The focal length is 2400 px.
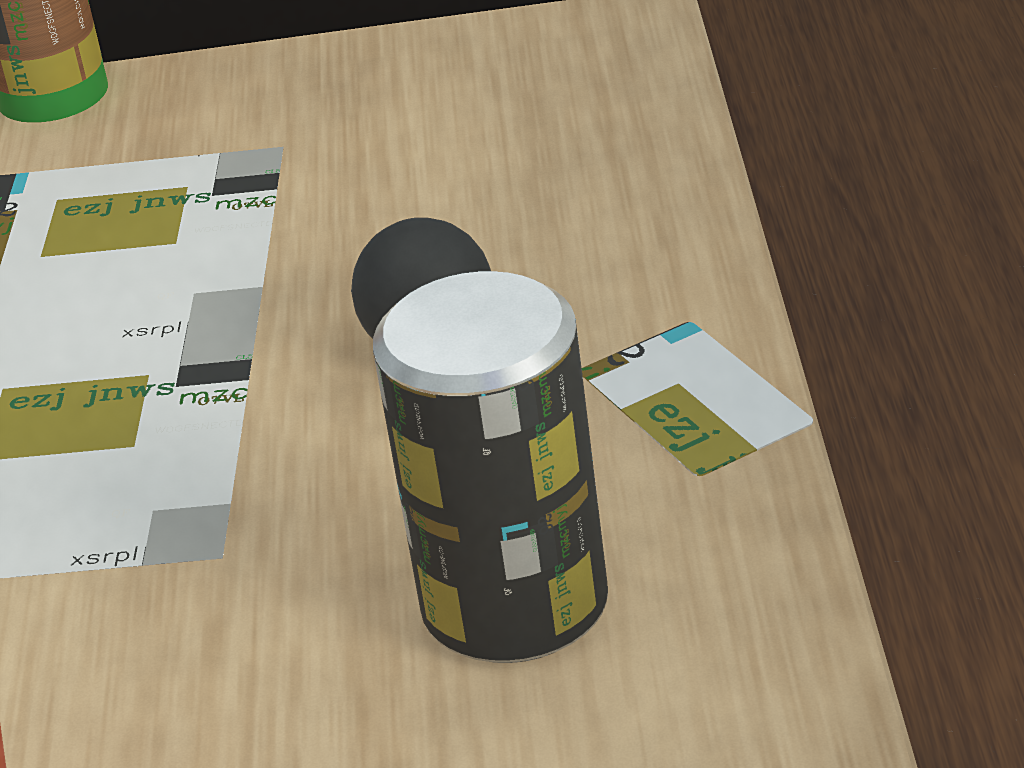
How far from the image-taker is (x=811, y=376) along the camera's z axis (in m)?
2.19

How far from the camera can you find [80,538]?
903 mm

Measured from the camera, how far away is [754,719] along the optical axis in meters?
0.79

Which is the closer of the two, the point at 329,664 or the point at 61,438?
the point at 329,664

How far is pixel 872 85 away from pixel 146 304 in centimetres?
168.4

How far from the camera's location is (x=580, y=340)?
0.97 metres

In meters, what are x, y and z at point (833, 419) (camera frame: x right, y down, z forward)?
(0.285, 0.031, 2.130)

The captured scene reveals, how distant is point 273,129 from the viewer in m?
1.14

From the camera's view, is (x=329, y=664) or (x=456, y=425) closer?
(x=456, y=425)

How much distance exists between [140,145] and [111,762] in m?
0.42

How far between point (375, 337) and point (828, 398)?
1.42 m

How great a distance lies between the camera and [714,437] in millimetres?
907

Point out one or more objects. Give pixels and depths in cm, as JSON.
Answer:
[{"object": "card", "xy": [695, 398], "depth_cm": 92.8}]

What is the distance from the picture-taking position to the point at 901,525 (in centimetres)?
200.4

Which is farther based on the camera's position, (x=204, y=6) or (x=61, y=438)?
(x=204, y=6)

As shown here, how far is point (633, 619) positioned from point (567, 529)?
0.06 m

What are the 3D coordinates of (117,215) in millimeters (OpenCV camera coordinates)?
(-179, -76, 1090)

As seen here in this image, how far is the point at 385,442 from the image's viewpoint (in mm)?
930
